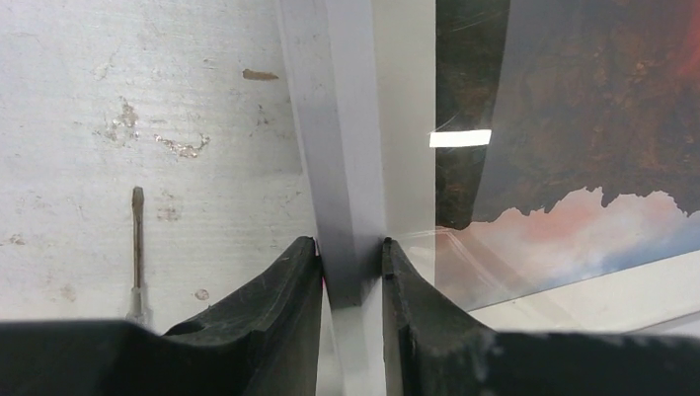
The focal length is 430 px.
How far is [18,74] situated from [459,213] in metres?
0.177

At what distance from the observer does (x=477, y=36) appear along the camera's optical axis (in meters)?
0.153

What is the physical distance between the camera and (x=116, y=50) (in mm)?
147

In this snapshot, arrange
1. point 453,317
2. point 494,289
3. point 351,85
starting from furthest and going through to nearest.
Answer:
point 494,289, point 351,85, point 453,317

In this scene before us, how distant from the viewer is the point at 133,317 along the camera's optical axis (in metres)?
0.208

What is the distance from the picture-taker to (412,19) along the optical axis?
5.84 inches

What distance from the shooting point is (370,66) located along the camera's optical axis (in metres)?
0.119

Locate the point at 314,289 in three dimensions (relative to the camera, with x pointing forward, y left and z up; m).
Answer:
(0.096, 0.008, -0.021)

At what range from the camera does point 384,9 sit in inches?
5.73

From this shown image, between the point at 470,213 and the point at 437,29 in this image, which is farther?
the point at 470,213

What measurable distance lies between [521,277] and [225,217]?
15.1 cm

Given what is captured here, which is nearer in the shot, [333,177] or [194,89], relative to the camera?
[333,177]

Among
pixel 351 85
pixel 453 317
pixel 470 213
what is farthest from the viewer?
pixel 470 213

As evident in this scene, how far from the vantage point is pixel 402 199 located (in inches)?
7.37

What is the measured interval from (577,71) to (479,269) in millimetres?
102

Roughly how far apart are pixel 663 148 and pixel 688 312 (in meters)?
0.131

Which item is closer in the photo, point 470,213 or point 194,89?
point 194,89

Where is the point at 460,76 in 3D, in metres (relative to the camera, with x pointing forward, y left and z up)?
(0.161, -0.042, 0.046)

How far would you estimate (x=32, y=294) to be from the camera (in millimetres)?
195

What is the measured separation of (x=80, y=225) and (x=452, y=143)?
15.8cm

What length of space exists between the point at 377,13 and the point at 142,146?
0.331 ft

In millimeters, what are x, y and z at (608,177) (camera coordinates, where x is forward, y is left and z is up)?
(191, -119, 10)

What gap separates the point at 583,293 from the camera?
230 millimetres
